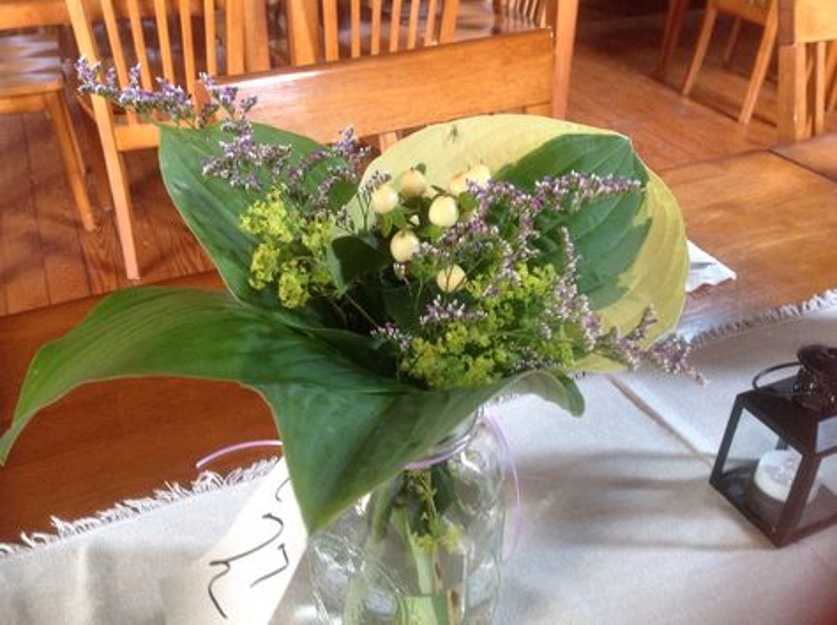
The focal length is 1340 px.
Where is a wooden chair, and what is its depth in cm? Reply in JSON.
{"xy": [407, 87], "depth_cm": 146.8}
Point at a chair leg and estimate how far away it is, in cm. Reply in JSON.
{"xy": [69, 156], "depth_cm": 292.8}
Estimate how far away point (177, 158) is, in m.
0.863
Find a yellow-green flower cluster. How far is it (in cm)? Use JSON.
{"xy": [493, 332], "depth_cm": 80.5}
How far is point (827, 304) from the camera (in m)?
1.380
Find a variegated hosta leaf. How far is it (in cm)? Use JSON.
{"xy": [590, 235], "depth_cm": 90.2}
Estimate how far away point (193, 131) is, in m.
0.866
